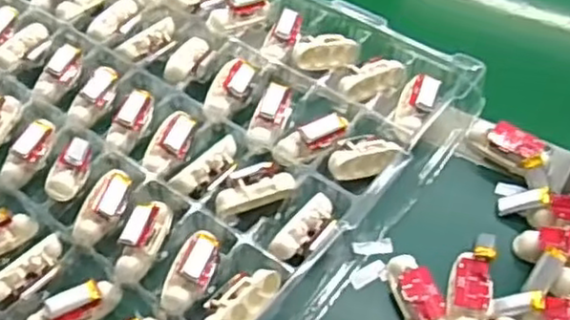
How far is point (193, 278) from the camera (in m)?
0.44
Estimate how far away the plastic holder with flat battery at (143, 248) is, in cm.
46.9
